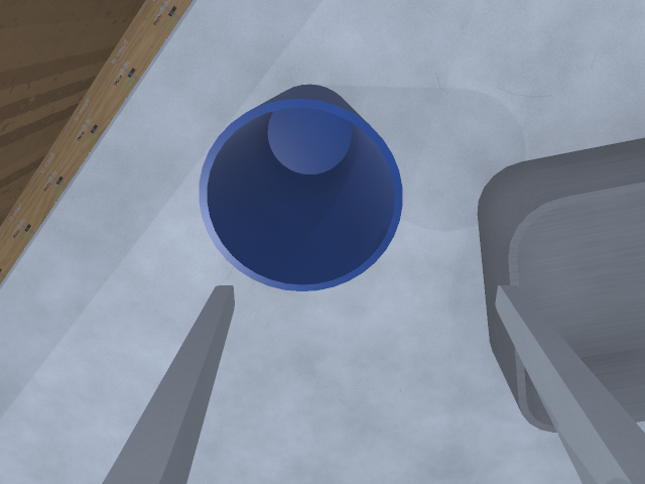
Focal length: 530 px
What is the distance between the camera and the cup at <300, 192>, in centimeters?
Roughly 28.2 cm from the viewpoint.
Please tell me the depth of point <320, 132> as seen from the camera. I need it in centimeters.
Point <320, 132> sits about 29.3 cm away.
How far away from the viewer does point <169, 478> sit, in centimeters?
Roughly 8.5 cm from the viewpoint.
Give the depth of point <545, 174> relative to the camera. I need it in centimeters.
Around 27.8 cm.
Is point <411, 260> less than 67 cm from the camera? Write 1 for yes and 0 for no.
1
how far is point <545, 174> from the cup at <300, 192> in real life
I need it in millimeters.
Roughly 128 mm in a straight line.
